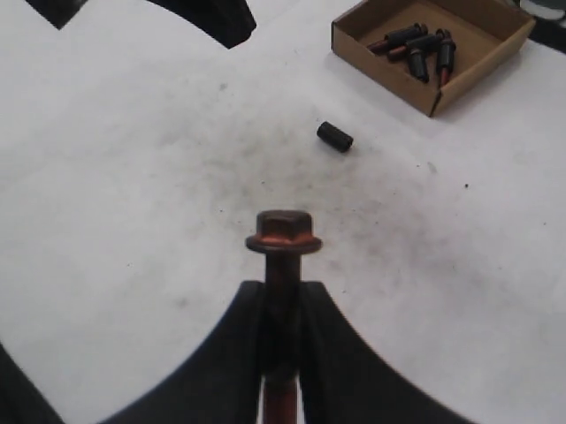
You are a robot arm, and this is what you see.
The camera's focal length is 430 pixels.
depth at the bolt at (x=283, y=243): 11.0 centimeters
depth at the spot at (x=337, y=310): 9.6 centimeters
depth at the spot at (x=386, y=389): 6.9 centimeters
depth at the spot at (x=250, y=349): 8.3 centimeters
depth at the spot at (x=401, y=291): 39.7 centimeters
depth at the spot at (x=315, y=94): 53.0 centimeters
point-to-point distance the bolt at (x=283, y=243)–the spot at (x=250, y=349): 3.2 centimeters
shallower of the spot at (x=191, y=193) and the spot at (x=40, y=49): the spot at (x=191, y=193)
